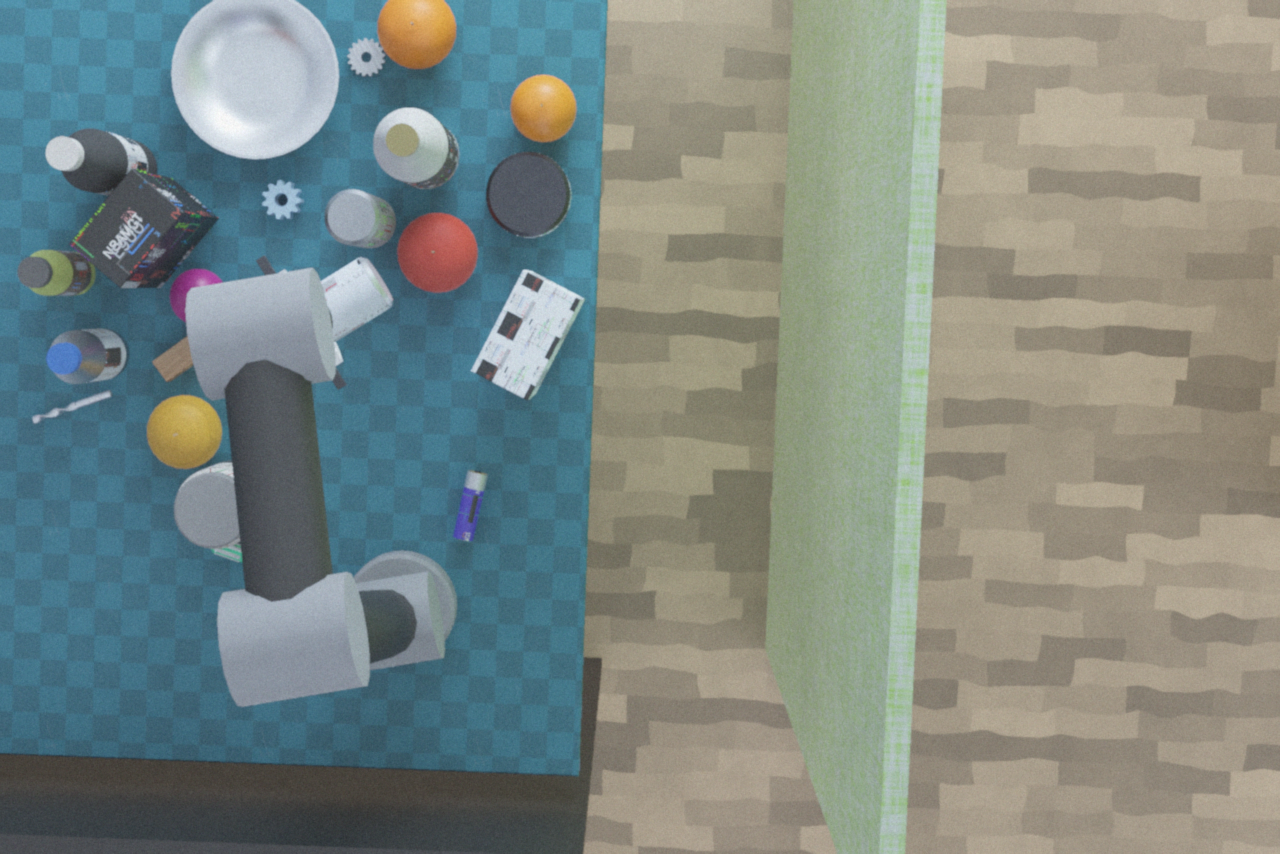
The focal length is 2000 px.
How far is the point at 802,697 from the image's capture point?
2282mm

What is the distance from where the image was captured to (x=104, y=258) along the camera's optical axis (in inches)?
73.84

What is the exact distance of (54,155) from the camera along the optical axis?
1.80 meters

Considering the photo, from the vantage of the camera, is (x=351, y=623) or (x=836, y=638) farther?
(x=836, y=638)

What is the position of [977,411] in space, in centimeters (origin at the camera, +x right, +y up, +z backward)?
(49.0, 2.2, -289.6)

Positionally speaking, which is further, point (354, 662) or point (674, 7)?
point (674, 7)

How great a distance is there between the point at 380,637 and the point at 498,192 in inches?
20.61

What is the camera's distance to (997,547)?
9.546 ft

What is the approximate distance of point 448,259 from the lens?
1965mm

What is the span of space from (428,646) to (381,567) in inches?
5.57

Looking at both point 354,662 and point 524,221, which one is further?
point 524,221

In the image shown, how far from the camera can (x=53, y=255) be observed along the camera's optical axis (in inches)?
76.10

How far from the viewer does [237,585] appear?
2059 millimetres

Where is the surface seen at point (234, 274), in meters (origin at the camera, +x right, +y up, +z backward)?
(-0.414, 0.156, -2.038)

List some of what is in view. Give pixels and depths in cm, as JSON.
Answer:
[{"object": "box", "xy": [528, 334], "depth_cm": 188.8}]

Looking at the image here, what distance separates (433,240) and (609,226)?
0.94 m

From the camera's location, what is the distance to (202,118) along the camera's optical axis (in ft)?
6.58

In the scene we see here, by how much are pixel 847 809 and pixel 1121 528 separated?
4.092ft
